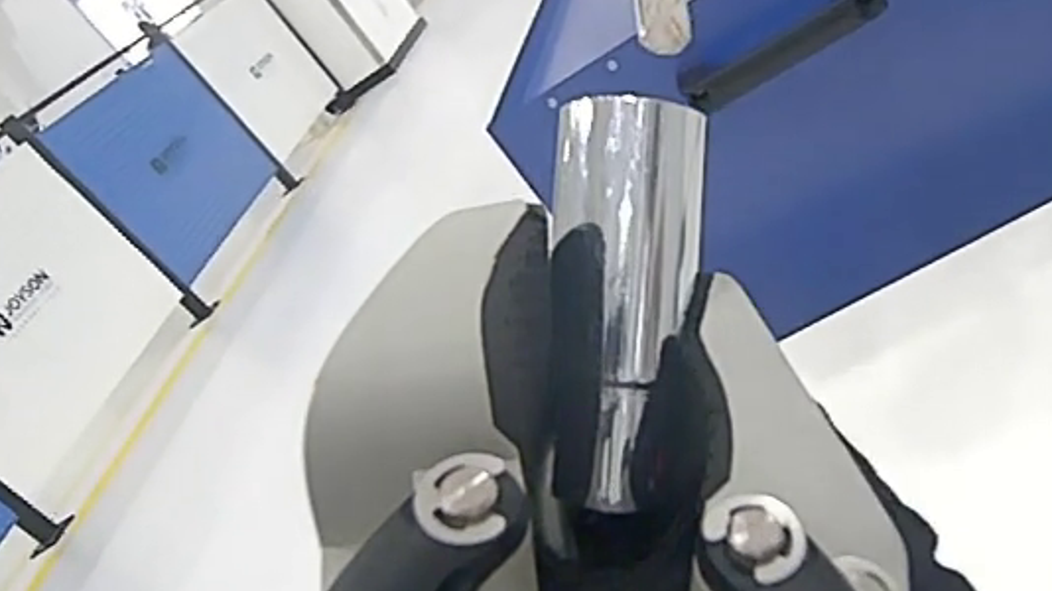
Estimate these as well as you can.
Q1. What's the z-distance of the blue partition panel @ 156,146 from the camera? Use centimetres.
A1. That's 475.1 centimeters.

